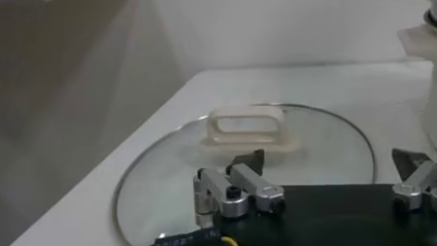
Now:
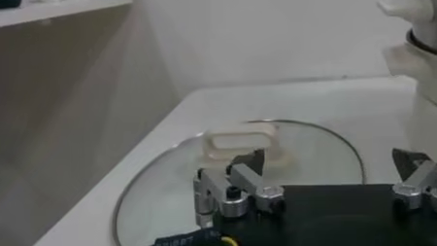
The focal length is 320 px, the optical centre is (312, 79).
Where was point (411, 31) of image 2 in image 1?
[429, 12]
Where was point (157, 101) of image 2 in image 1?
[162, 83]
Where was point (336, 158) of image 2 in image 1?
[345, 144]
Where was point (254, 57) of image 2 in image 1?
[261, 40]
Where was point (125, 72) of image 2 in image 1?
[130, 52]
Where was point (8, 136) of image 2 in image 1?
[14, 115]
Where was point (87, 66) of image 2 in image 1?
[91, 46]
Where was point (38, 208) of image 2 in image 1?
[46, 187]
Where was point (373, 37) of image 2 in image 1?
[385, 20]
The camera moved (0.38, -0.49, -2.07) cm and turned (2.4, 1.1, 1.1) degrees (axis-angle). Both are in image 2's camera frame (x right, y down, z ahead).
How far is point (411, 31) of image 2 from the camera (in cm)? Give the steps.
Same point in image 1: (429, 12)
Lens distortion: small
Corrected for the turn = (429, 12) rotated by (-2.4, -1.1, -1.1) degrees = (420, 24)
Parallax in x = 420 - 411 = 9 px, too small to triangulate
Estimated depth ~ 37.9 cm
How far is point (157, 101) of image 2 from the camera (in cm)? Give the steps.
Same point in image 1: (162, 83)
Lens distortion: small
Corrected for the turn = (162, 83) rotated by (-2.4, -1.1, -1.1) degrees = (154, 99)
Parallax in x = 154 - 157 = -3 px, too small to triangulate
Estimated depth ~ 72.4 cm
